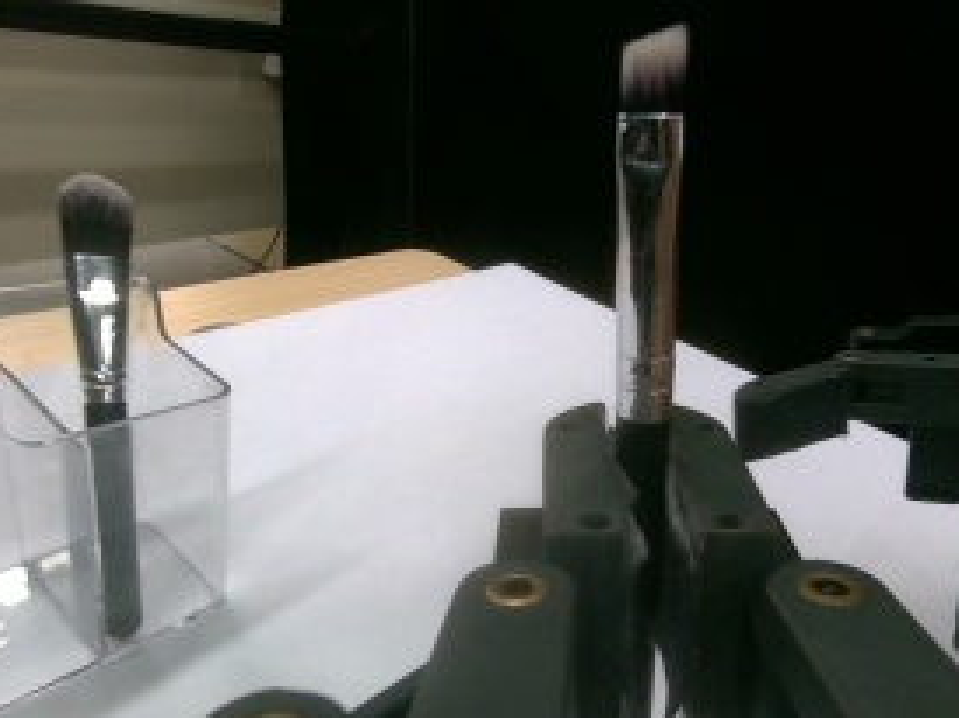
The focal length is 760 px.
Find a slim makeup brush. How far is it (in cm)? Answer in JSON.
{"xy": [96, 201], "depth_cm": 22.8}
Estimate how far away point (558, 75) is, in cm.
113.7
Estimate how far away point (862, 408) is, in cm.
23.2
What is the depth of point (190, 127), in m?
1.488
